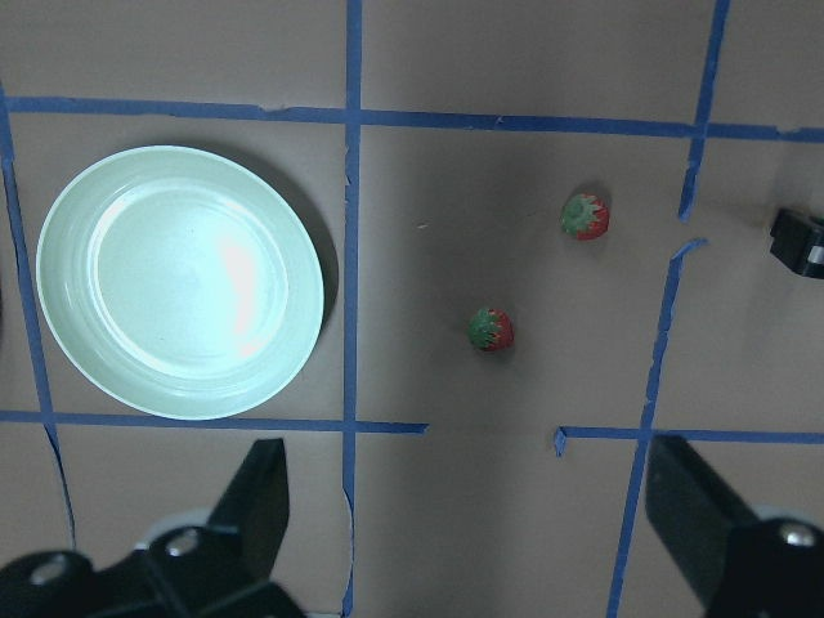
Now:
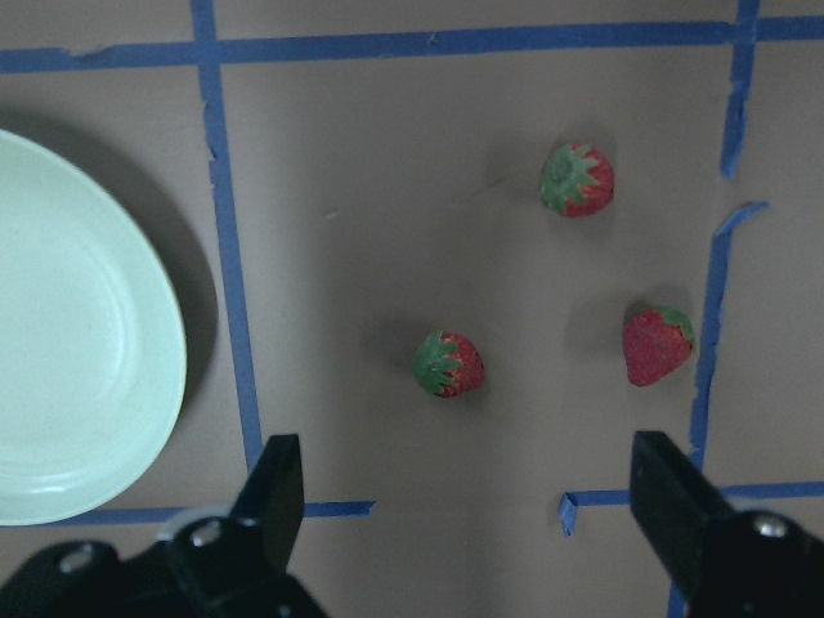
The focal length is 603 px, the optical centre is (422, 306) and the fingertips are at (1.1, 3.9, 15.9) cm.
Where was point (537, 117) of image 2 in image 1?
[562, 175]
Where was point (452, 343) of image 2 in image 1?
[495, 315]
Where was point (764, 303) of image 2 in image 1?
[701, 305]
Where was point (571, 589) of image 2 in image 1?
[557, 497]
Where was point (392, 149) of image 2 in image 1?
[466, 187]
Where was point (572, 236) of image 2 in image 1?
[579, 252]
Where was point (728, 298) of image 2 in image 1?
[677, 300]
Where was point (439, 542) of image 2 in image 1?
[469, 457]
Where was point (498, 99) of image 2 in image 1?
[538, 161]
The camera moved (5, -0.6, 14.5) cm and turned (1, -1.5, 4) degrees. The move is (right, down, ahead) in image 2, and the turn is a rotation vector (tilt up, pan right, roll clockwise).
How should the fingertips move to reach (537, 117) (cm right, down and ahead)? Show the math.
Same point in image 1: (562, 175)
Lens distortion: small
Without the rotation = (562, 175) rotated by (-1, 1.5, -4) degrees = (569, 175)
Parallax in y = 175 - 117 = 58 px
Pixels from centre = 175 - 306 = -131 px
Depth = (focal length * move down - pixels from centre * move ahead) / parallax = (603 * (-0.6) - (-131) * 14.5) / 58 = (-361.8 - (-1899.5)) / 58 = 1537.7 / 58 = 26.5 cm
Right of the camera = (x - centre x) * depth / focal length = (537 - 422) * 26.5 / 603 = 5.1 cm
Down from the camera = (y - centre y) * depth / focal length = (117 - 306) * 26.5 / 603 = -8.3 cm
From the fingertips = (right, down, depth) - fingertips = (5.1, -8.3, 26.5) - (1.1, 3.9, 15.9) = (4.0, -12.2, 10.6) cm
Is that point where the fingertips would close? no
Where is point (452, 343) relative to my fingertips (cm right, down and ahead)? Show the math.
Same point in image 1: (495, 315)
Lens distortion: small
Without the rotation = (495, 315) rotated by (-1, 1.5, -4) degrees = (512, 320)
Parallax in x = 512 - 452 = 60 px
Pixels from centre = 512 - 422 = 90 px
Depth = (focal length * move right - pixels from centre * move ahead) / parallax = (603 * 5 - 90 * 14.5) / 60 = (3015 - 1305) / 60 = 1710 / 60 = 28.5 cm
Right of the camera = (x - centre x) * depth / focal length = (452 - 422) * 28.5 / 603 = 1.4 cm
Down from the camera = (y - centre y) * depth / focal length = (343 - 306) * 28.5 / 603 = 1.7 cm
From the fingertips = (right, down, depth) - fingertips = (1.4, 1.7, 28.5) - (1.1, 3.9, 15.9) = (0.3, -2.2, 12.6) cm
Is that point where the fingertips would close? no
